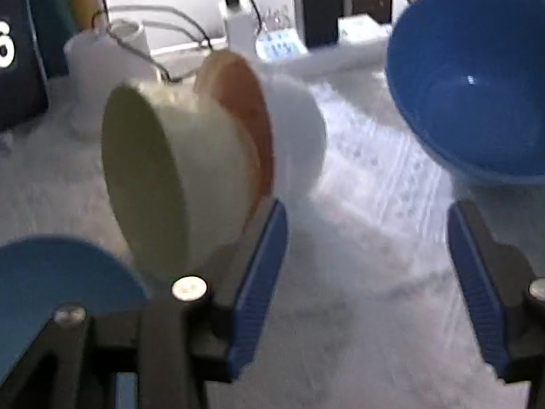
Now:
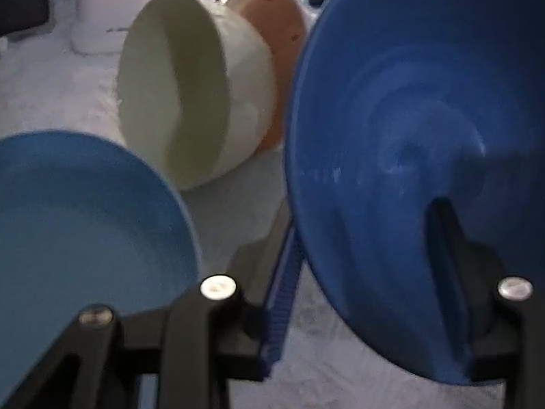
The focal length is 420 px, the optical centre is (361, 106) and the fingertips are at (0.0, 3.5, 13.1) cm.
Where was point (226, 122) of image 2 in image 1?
[185, 217]
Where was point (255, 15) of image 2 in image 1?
[221, 88]
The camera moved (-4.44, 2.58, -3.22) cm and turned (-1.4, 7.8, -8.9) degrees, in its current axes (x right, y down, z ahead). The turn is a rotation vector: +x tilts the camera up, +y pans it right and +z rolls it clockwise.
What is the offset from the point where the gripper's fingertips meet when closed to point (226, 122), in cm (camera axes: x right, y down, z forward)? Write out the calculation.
Same point in image 1: (185, 217)
Lens distortion: too large to triangulate
Depth ≈ 19.8 cm
Right of the camera ≈ -6.6 cm
Down from the camera ≈ 0.8 cm
From the fingertips = (right, down, depth) − fingertips = (-6.6, 0.8, 19.8) − (0.0, 3.5, 13.1) = (-6.6, -2.7, 6.7) cm
Would the fingertips close on that exact spot? no
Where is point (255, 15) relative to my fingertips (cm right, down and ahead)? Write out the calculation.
Same point in image 1: (221, 88)
Lens distortion: small
With the camera's turn undone = (221, 88) rotated by (1.4, -7.8, 8.9) degrees = (160, 49)
Parallax in x = 160 − 255 = -95 px
Pixels from centre = 160 − 361 = -201 px
Depth = (focal length × move right − pixels from centre × move ahead) ÷ parallax = (420 × (-4.44) − (-201) × (-3.22)) ÷ (-95) = (-1864.8 − 647.22) ÷ (-95) = -2512.02 ÷ (-95) = 26.4 cm
Right of the camera ≈ -7.0 cm
Down from the camera ≈ -6.0 cm
From the fingertips = (right, down, depth) − fingertips = (-7.0, -6.0, 26.4) − (0.0, 3.5, 13.1) = (-7.0, -9.5, 13.3) cm
Would the fingertips close on that exact spot? no
